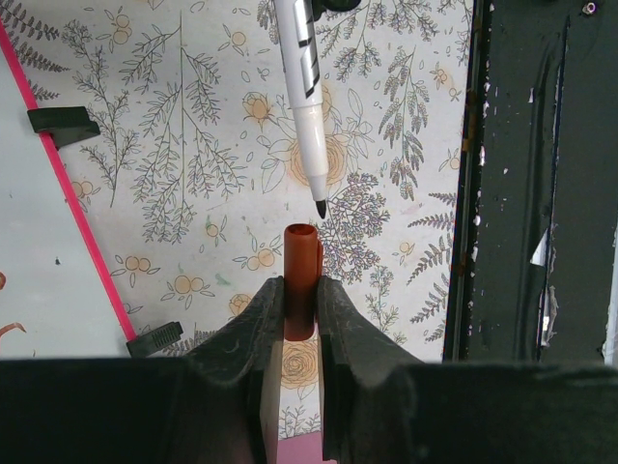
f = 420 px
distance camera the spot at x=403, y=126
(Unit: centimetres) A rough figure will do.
30 centimetres.
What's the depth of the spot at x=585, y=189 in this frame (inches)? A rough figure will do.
13 inches.
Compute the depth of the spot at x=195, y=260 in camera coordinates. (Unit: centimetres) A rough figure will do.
29 centimetres.
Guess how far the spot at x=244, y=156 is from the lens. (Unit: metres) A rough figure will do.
0.29 metres.
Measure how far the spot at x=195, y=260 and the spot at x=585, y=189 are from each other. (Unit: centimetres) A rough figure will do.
30 centimetres.
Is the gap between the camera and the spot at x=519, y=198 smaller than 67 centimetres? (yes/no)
Yes.
